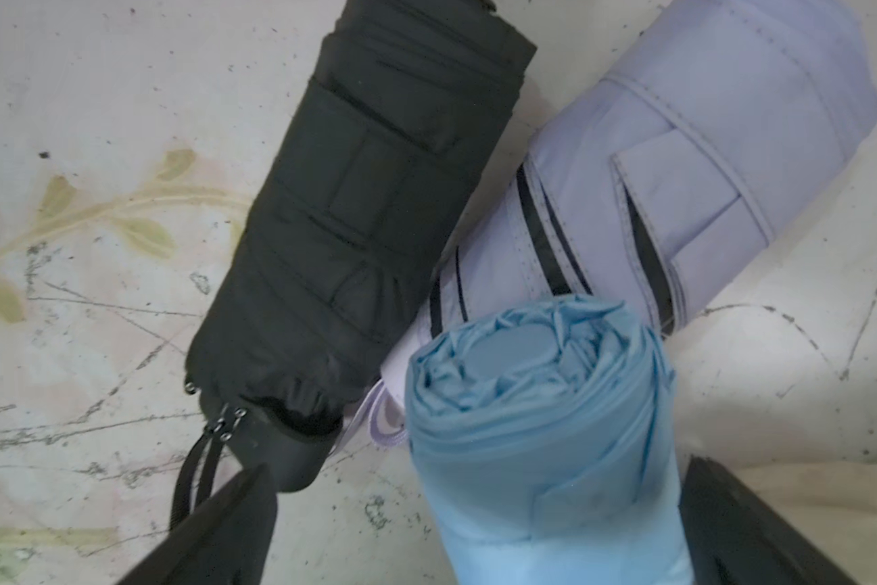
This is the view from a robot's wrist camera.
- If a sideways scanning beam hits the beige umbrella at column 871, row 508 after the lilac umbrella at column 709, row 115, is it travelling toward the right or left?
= right
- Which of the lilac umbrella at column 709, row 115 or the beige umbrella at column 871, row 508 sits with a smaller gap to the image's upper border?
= the lilac umbrella
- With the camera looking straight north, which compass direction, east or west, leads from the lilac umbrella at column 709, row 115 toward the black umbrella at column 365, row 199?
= west
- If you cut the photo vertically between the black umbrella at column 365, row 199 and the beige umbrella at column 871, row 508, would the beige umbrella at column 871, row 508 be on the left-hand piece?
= no
